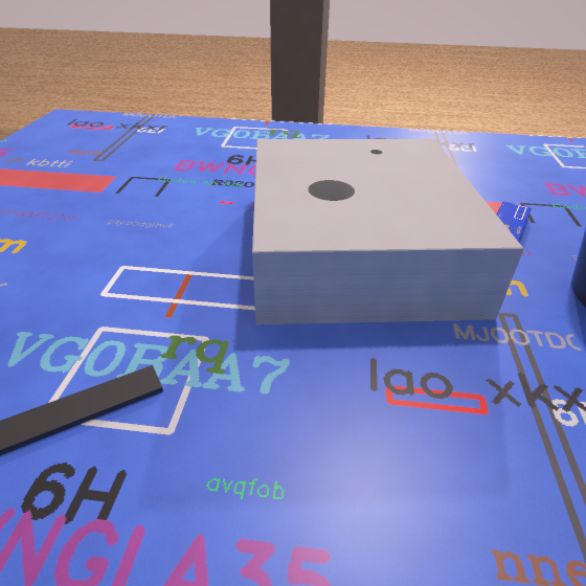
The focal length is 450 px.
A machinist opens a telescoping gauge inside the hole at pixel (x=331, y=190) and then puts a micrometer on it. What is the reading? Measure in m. roughly 0.03 metres
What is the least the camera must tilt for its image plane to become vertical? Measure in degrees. roughly 38 deg
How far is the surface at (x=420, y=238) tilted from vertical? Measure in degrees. roughly 90 deg
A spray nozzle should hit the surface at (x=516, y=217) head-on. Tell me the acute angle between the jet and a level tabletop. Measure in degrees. roughly 90 deg
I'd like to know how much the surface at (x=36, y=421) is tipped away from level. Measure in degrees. roughly 0 deg
